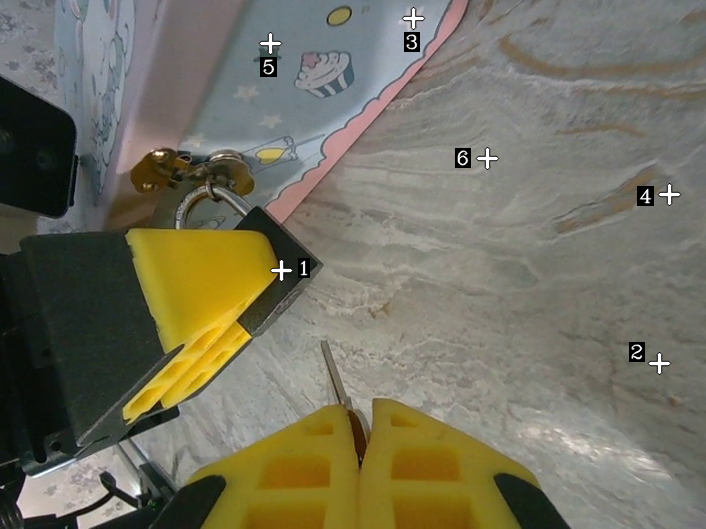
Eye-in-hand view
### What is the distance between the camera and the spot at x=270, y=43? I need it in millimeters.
103 mm

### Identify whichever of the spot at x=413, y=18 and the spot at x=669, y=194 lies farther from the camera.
the spot at x=413, y=18

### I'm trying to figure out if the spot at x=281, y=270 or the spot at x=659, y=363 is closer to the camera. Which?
the spot at x=659, y=363

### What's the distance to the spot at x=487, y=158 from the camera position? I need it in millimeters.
115 mm

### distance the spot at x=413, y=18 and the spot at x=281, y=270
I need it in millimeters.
79 mm

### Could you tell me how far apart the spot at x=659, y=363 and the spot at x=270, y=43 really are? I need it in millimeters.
111 mm

